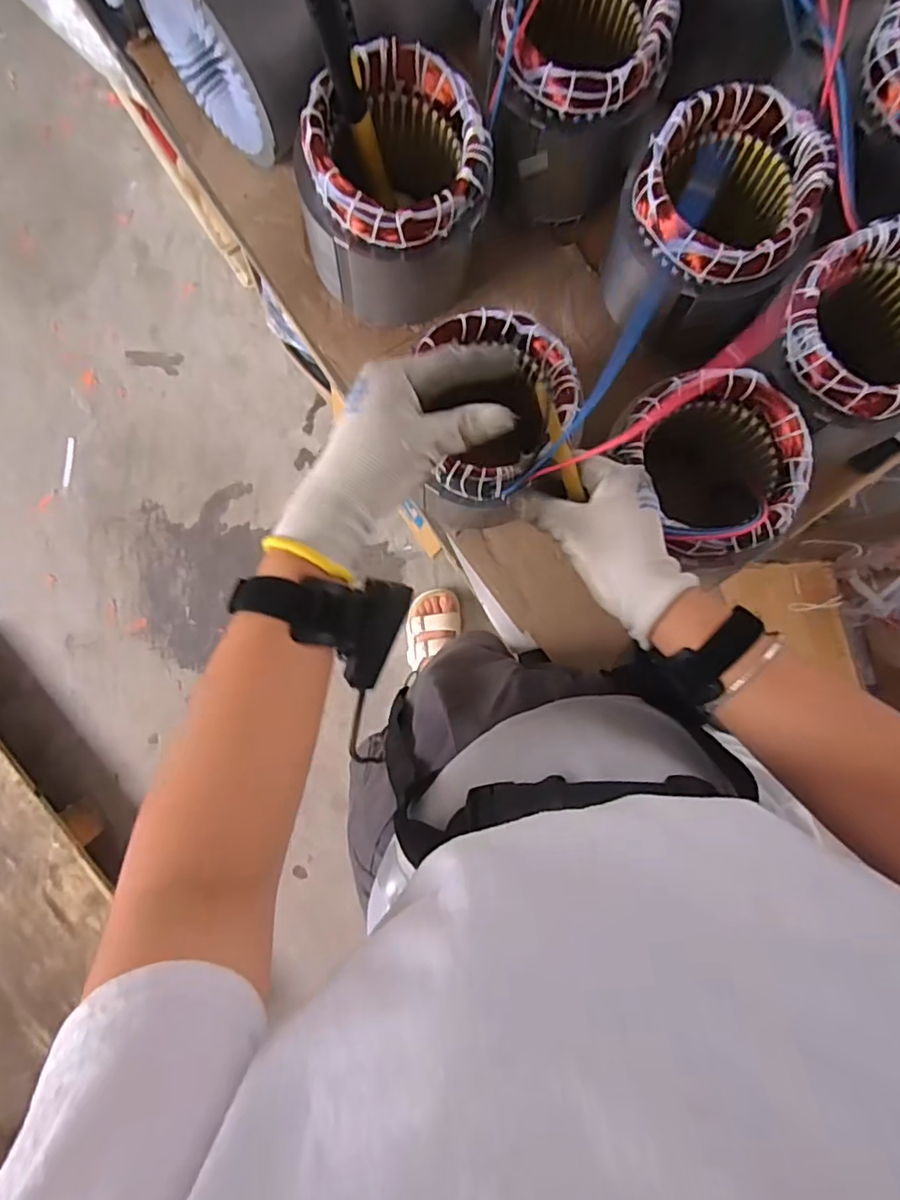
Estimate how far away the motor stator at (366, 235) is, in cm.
50.2
